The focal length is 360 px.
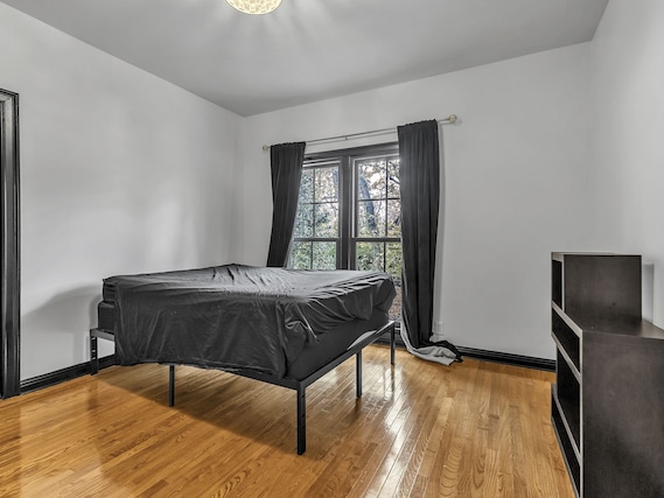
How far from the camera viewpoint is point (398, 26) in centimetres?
264

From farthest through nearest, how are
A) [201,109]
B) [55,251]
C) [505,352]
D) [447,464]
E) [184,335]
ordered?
[201,109], [505,352], [55,251], [184,335], [447,464]

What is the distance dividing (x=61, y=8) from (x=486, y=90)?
333 cm

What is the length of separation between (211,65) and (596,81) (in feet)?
10.2

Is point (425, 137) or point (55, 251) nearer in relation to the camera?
point (55, 251)

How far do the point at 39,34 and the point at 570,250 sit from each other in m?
4.32

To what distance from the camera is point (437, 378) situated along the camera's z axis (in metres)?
2.84

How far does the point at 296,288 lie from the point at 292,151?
2374 mm

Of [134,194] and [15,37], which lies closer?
[15,37]

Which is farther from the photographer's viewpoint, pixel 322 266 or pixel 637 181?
pixel 322 266

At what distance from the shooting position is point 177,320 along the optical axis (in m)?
2.13

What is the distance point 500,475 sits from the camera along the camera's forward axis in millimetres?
1672

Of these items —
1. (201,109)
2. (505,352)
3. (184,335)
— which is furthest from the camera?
(201,109)

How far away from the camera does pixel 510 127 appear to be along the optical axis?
10.4 ft

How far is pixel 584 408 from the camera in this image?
140 cm

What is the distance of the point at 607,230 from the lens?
2.59 meters

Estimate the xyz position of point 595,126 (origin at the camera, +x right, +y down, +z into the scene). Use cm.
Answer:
(198, -92, 281)

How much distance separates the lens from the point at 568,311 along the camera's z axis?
175 cm

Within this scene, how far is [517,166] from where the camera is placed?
10.3 ft

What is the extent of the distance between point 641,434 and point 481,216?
7.11 feet

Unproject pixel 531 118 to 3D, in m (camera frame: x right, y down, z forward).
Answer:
(1.66, -1.09, 3.09)

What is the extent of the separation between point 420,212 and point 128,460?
9.18 feet

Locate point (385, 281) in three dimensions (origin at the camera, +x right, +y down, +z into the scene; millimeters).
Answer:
(422, 260, 2893)
